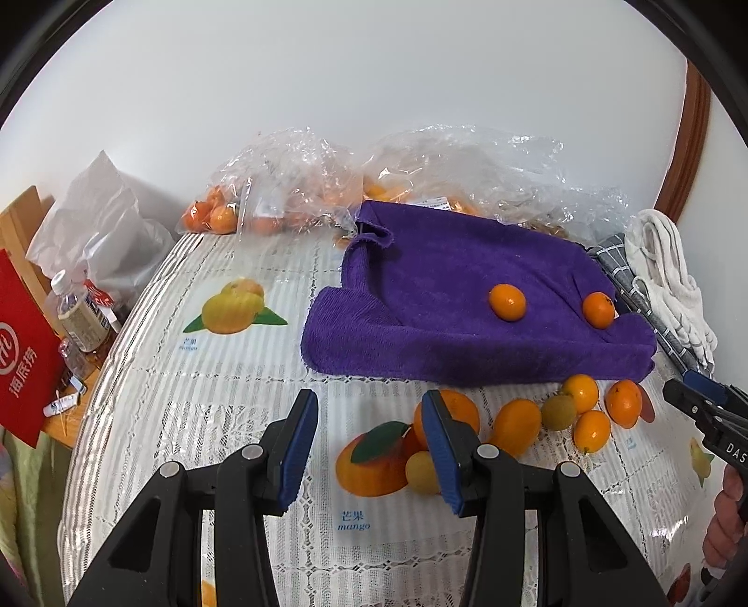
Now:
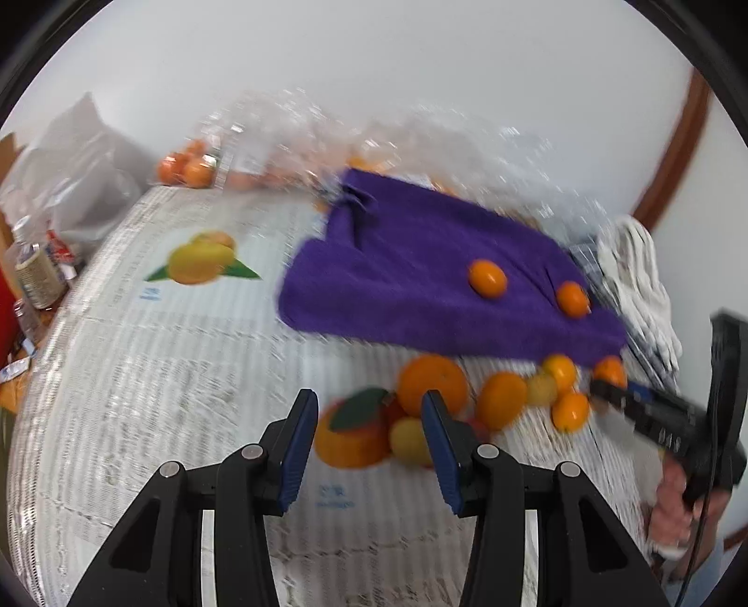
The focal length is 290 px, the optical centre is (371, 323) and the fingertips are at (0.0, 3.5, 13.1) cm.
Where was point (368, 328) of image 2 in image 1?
[388, 367]
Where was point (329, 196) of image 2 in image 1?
[348, 233]
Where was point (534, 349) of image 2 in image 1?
[556, 369]
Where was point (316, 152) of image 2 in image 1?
[331, 189]
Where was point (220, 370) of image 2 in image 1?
[255, 413]
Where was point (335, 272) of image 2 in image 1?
[349, 319]
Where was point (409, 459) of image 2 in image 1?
[423, 488]
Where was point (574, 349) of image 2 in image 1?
[598, 364]
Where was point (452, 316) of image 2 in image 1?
[466, 350]
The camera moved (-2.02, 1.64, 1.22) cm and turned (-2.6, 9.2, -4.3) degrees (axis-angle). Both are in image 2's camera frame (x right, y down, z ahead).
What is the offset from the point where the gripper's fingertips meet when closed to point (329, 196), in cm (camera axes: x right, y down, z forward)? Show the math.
Match in image 1: (348, 233)
Lens distortion: too large to triangulate
Depth by eye ≈ 26.1 cm
Right of the camera ≈ -4.1 cm
Down from the camera ≈ -12.4 cm
From the fingertips = (right, down, depth) - fingertips = (-4.1, -12.4, 26.1) - (0.0, 3.5, 13.1) = (-4.1, -15.9, 13.0) cm
Between the fingers? no
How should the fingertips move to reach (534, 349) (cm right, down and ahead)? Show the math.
Match in image 1: (556, 369)
Lens distortion: too large to triangulate
Depth by eye ≈ 20.6 cm
Right of the camera ≈ 13.1 cm
Down from the camera ≈ 2.0 cm
From the fingertips = (right, down, depth) - fingertips = (13.1, 2.0, 20.6) - (0.0, 3.5, 13.1) = (13.1, -1.5, 7.5) cm
Between the fingers? no
